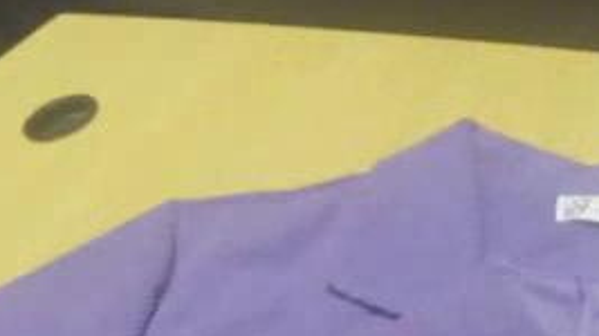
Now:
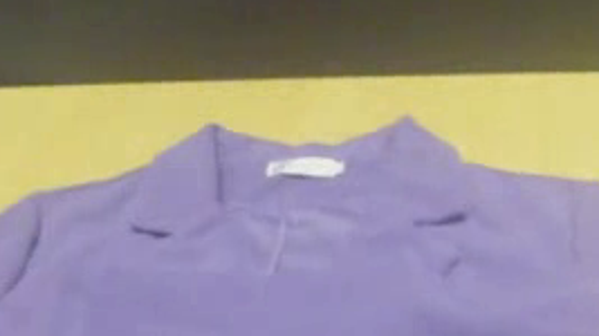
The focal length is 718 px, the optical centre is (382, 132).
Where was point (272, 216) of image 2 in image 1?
[564, 292]
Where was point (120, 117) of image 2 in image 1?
[310, 77]
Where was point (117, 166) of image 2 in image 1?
[311, 171]
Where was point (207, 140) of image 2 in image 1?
[460, 145]
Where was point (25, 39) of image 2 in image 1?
out of view
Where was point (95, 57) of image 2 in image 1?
out of view
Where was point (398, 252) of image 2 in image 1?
out of view
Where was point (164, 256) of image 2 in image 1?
out of view
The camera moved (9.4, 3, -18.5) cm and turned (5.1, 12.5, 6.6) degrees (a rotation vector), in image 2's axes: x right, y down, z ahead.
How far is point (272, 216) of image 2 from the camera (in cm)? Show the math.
Match in image 1: (564, 292)
Lens distortion: too large to triangulate
Estimated depth: about 45.1 cm
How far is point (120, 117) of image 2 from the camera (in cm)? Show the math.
Match in image 1: (310, 77)
Lens distortion: too large to triangulate
Estimated depth: about 60.6 cm
